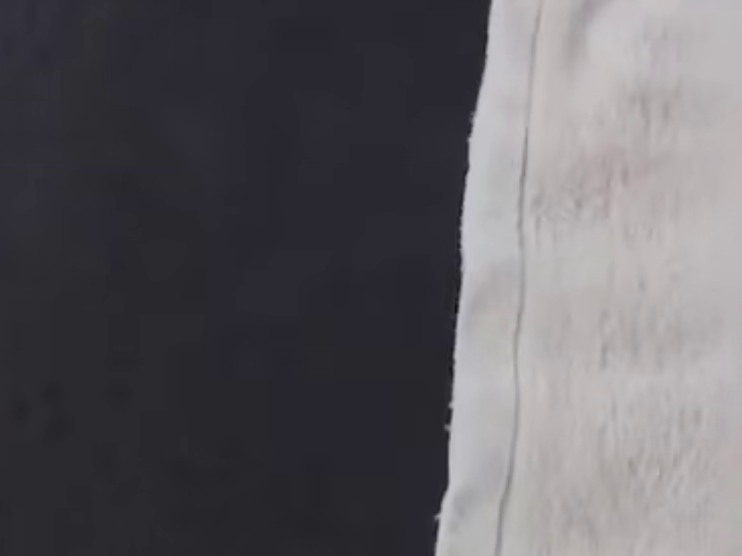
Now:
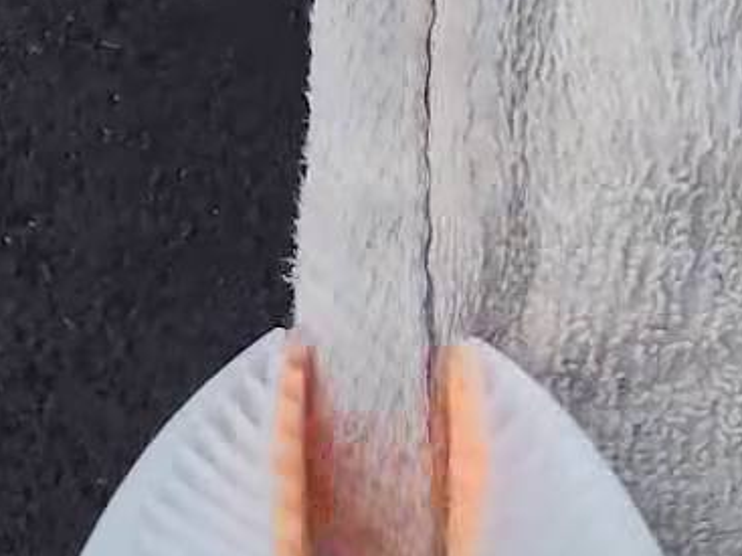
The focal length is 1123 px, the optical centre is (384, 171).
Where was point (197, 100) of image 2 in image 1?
[424, 51]
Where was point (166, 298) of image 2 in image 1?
[407, 125]
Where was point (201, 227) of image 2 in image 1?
[423, 100]
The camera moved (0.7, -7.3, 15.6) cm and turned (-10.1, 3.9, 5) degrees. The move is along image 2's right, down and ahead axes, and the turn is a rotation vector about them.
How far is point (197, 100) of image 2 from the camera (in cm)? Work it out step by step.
Same point in image 1: (424, 51)
Lens distortion: small
Without the rotation = (424, 51) rotated by (10.1, -3.9, -5) degrees = (328, -155)
Shift in y = -155 - 100 = -255 px
Pixels from centre = -155 - 171 = -326 px
Depth = (focal length * move down - pixels from centre * move ahead) / shift = (1123 * (-7.3) - (-326) * 15.6) / (-255) = (-8197.9 - (-5085.6)) / (-255) = -3112.3 / (-255) = 12.2 cm
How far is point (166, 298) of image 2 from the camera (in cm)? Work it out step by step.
Same point in image 1: (407, 125)
Lens distortion: small
Without the rotation = (407, 125) rotated by (10.1, -3.9, -5) degrees = (317, -75)
Shift in y = -75 - 298 = -373 px
Pixels from centre = -75 - 171 = -246 px
Depth = (focal length * move down - pixels from centre * move ahead) / shift = (1123 * (-7.3) - (-246) * 15.6) / (-373) = (-8197.9 - (-3837.6)) / (-373) = -4360.3 / (-373) = 11.7 cm
